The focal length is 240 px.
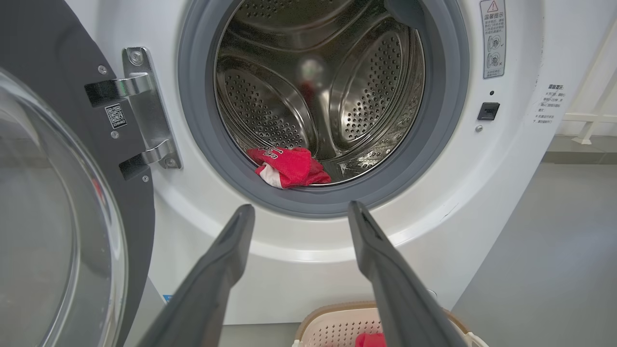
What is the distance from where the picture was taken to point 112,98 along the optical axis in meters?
0.204

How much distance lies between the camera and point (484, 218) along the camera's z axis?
0.339 meters

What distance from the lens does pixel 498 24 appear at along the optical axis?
0.226 meters

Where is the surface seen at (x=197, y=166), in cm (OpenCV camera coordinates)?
(-13.9, -0.7, 29.6)

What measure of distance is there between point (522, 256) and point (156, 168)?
90.6cm

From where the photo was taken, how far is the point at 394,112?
584mm

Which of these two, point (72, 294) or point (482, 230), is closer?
point (72, 294)

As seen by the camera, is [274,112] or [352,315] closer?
[352,315]

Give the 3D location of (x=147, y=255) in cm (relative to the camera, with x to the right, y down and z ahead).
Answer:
(-18.0, 9.4, 26.1)

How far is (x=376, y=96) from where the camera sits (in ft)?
1.895

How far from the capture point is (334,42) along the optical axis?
0.487 metres

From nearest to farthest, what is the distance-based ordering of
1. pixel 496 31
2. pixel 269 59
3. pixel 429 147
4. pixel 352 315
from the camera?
pixel 496 31 < pixel 429 147 < pixel 352 315 < pixel 269 59

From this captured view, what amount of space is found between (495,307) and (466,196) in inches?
15.51

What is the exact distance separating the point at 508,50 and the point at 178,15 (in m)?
0.340

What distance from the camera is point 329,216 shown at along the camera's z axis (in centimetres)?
35.1

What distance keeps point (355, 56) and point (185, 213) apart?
458 mm

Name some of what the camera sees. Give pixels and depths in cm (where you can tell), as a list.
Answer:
- basket [328,327]: 39.7 cm
- drum [312,86]: 55.8 cm
- door [44,231]

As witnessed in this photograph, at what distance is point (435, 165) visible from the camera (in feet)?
1.028
